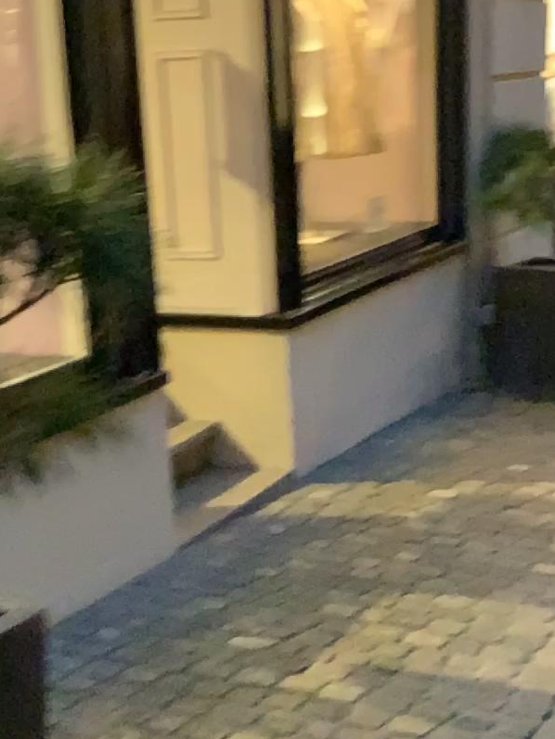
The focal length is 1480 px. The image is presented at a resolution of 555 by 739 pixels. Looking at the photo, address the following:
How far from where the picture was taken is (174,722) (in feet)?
10.4

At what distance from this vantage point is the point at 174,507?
4.64 m

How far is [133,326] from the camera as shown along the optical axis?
2107 mm

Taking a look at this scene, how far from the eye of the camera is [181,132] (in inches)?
199

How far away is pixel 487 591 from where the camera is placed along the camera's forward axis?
13.2 feet

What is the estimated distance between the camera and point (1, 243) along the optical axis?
205cm

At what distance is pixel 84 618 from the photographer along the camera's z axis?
3.72 metres

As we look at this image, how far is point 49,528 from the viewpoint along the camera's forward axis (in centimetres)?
373
